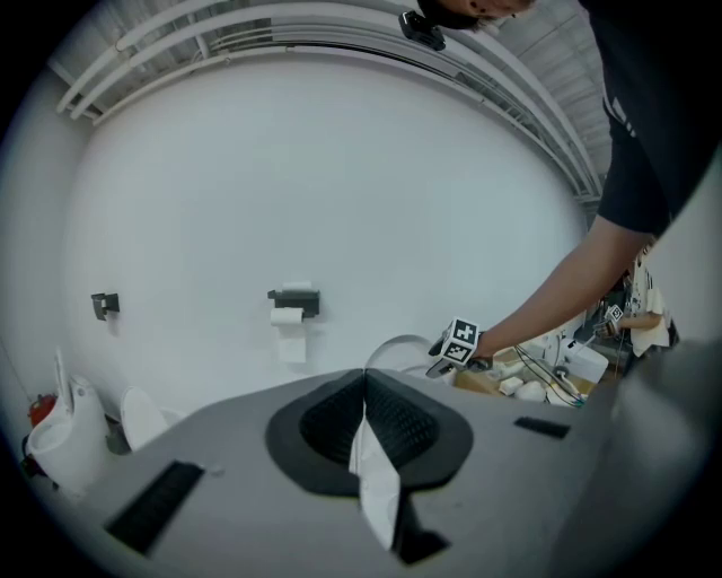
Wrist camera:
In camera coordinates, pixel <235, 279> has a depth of 574 millimetres.
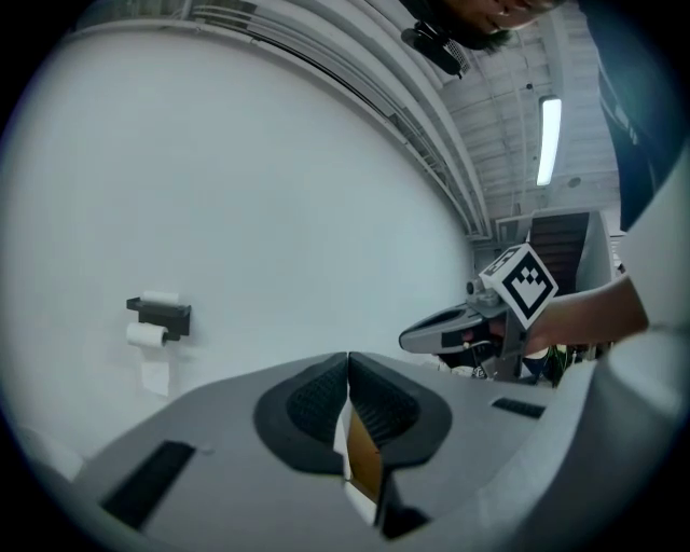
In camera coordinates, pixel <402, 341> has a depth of 187 millimetres.
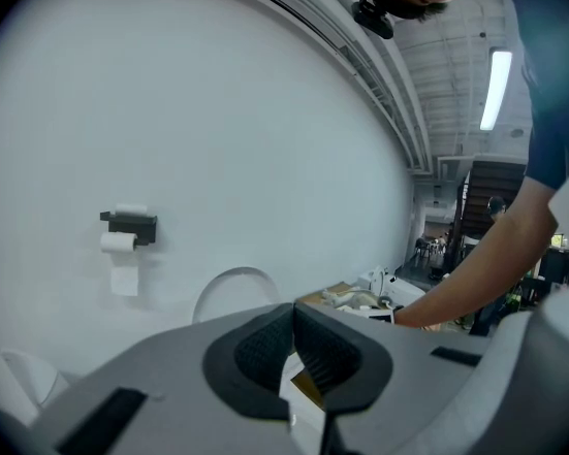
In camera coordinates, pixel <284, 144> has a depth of 762 millimetres.
